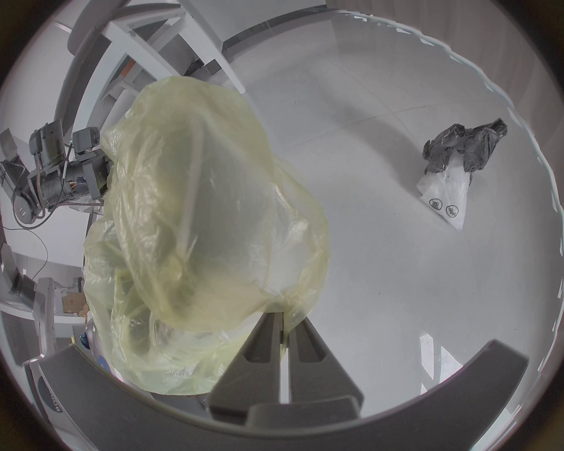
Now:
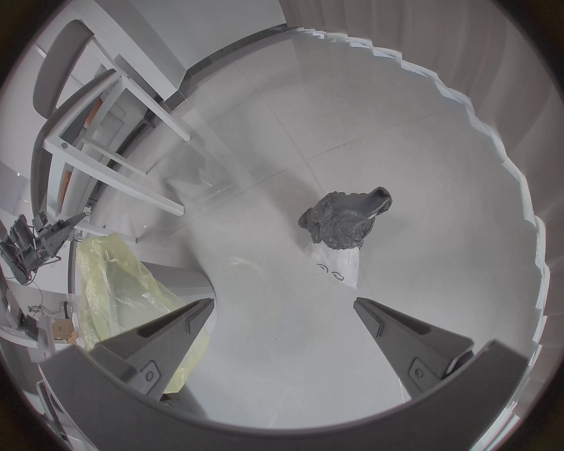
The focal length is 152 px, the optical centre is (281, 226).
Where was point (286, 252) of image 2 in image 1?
[390, 192]
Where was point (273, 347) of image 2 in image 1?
[373, 305]
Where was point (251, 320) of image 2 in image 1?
[348, 272]
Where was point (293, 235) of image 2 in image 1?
[396, 176]
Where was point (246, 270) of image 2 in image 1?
[342, 211]
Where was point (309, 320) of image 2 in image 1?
[416, 267]
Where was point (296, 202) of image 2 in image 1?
[393, 146]
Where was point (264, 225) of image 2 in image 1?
[362, 163]
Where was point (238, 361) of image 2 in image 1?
[320, 330]
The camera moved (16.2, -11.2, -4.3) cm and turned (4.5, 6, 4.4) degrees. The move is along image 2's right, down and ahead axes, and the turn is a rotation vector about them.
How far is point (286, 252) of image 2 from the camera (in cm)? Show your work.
Match in image 1: (390, 192)
Lens distortion: too large to triangulate
Depth ~ 31.1 cm
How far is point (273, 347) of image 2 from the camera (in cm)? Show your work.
Match in image 1: (373, 305)
Lens distortion: too large to triangulate
Depth ~ 26.6 cm
